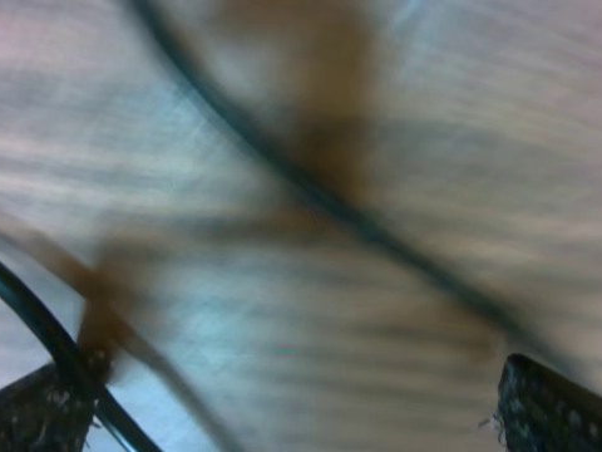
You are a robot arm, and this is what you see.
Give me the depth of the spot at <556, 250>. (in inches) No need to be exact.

approx. 3 in

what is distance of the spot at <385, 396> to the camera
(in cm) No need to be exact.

approx. 10 cm

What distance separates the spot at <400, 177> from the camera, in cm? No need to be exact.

approx. 8 cm

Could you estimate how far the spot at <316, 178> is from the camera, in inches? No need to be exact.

approx. 3 in

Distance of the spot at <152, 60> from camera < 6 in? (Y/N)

Y

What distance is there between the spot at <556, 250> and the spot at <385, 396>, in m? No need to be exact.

approx. 0.05 m

